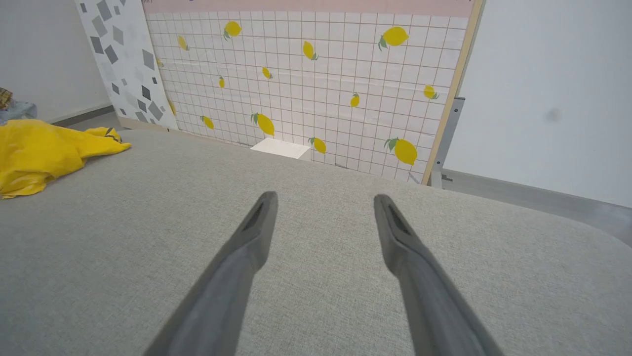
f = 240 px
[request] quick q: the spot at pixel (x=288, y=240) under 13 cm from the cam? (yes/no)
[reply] No
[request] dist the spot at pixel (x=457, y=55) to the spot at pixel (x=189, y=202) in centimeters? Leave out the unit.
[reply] 75.8
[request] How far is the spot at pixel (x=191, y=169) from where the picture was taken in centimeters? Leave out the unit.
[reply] 41.7
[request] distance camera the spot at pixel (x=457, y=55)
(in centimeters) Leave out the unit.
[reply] 67.0
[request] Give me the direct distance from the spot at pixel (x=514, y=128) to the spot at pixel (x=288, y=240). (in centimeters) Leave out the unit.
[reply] 95.9
